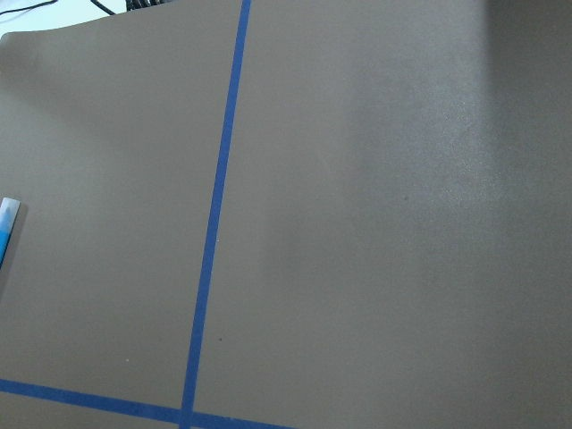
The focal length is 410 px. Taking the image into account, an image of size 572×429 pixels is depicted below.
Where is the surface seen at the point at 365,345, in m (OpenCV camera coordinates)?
(0.055, 0.091, 0.284)

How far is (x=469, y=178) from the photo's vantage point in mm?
291

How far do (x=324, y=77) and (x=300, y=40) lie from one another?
0.051 meters

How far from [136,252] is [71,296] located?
80mm

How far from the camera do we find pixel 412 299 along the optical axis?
0.281 metres

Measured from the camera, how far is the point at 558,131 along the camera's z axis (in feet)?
0.917

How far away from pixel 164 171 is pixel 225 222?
0.298ft

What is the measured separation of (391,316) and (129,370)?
0.727ft

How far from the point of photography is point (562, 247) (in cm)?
25.9

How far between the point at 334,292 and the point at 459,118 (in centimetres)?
15.9

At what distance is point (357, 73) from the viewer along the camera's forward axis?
350 millimetres

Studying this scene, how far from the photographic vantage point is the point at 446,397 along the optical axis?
258mm

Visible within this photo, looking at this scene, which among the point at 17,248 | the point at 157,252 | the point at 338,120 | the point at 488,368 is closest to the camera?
the point at 488,368

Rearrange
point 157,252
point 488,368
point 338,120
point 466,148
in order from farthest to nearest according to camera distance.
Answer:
point 157,252 → point 338,120 → point 466,148 → point 488,368

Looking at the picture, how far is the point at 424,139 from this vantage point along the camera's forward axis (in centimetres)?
31.2

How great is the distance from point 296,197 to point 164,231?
0.127 m

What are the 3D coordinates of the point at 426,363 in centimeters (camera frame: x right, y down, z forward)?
(9.1, 9.7, 26.7)

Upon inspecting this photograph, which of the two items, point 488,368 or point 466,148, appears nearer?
point 488,368

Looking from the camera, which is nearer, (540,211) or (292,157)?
(540,211)

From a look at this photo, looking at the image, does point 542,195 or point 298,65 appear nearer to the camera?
point 542,195

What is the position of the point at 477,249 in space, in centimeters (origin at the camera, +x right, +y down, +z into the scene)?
(12.8, 2.5, 27.6)

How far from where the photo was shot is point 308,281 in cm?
31.1

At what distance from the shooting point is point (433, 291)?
278 millimetres
